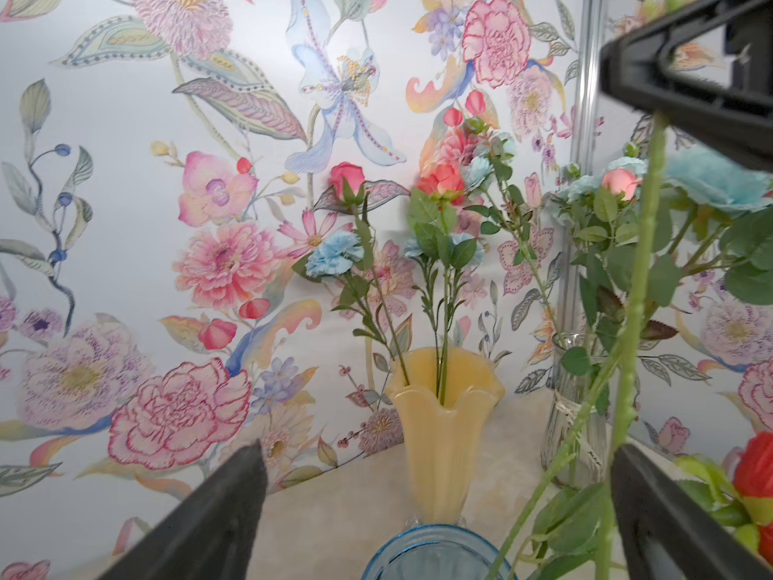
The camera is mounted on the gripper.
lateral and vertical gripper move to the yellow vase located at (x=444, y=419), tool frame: right by 0.2 inches; down by 10.1 inches
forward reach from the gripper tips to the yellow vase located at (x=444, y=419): 9.2 inches
